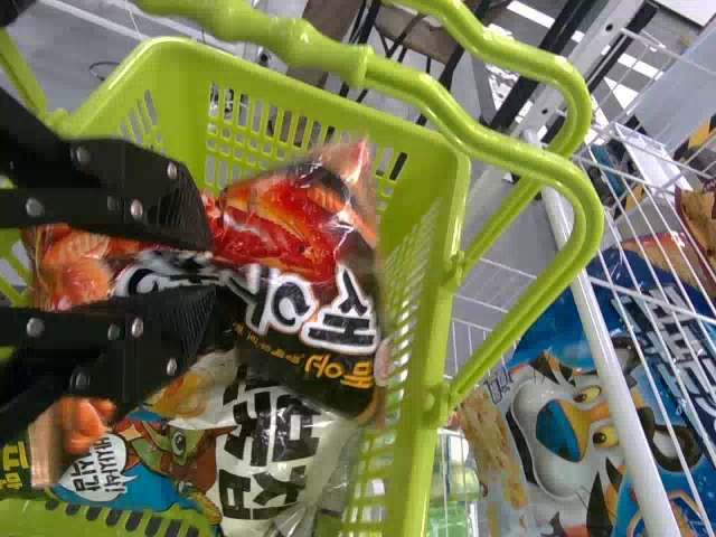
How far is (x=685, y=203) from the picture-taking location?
0.402m

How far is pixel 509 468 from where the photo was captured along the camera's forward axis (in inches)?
16.97

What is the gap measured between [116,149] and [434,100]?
87 mm

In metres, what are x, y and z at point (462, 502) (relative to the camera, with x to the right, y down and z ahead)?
(0.152, 0.364, 0.670)

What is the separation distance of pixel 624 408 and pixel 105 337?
0.739ft

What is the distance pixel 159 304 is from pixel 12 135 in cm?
6.4

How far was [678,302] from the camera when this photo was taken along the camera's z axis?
369 mm

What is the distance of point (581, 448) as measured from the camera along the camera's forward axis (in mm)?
376

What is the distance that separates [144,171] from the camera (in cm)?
13.2

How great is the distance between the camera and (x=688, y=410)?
331 mm

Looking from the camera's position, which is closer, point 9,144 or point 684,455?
point 9,144

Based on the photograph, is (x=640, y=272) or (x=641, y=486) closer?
(x=641, y=486)

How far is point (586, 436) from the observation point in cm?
37.6

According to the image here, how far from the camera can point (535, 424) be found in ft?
1.374

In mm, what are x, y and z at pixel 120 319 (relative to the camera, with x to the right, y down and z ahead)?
(-71, 16, 127)

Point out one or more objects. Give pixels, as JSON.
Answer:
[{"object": "white bag", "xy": [263, 459]}, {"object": "red-black snack bag", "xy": [292, 295]}]

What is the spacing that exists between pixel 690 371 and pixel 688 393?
0.017 m

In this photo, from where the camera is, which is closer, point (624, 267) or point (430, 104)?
point (430, 104)
